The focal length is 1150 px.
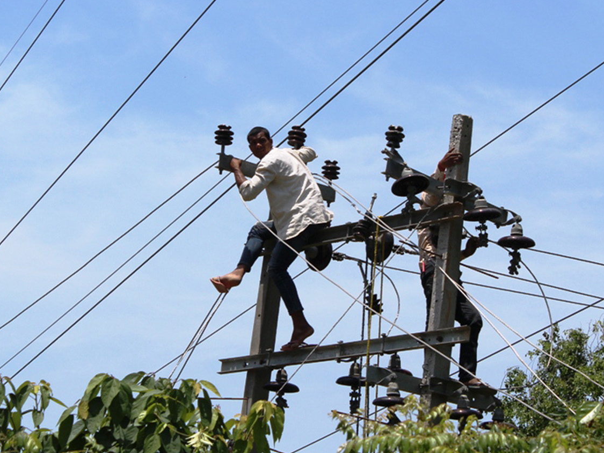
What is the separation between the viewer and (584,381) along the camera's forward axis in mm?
23765

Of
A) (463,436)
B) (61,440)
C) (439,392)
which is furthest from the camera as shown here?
(439,392)

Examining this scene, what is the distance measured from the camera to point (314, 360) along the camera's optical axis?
355 inches

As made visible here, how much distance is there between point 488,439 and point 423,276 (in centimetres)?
370

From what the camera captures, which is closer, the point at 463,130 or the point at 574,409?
the point at 574,409

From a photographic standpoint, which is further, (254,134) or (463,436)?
(254,134)

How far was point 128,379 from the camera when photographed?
6830mm

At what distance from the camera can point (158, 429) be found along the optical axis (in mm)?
6552

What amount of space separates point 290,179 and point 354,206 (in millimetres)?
681

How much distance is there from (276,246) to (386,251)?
0.90 meters

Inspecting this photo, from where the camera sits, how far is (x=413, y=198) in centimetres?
890

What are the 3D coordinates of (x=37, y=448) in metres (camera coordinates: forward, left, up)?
(6.46, 1.49, -1.25)

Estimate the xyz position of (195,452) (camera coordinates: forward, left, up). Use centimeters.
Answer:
(660, 61, -130)

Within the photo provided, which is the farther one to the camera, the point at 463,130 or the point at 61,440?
the point at 463,130

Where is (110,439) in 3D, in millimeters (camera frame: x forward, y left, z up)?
(6585, 1101, -1222)

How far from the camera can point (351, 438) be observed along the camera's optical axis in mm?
5726

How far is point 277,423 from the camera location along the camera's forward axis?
22.8 ft

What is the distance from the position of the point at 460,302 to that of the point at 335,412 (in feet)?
10.2

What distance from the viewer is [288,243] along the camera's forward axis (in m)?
9.37

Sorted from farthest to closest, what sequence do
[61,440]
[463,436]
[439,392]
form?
[439,392]
[61,440]
[463,436]

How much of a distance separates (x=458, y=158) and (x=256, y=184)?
5.32 feet

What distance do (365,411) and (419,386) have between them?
253 centimetres

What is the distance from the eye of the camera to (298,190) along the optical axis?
947 cm
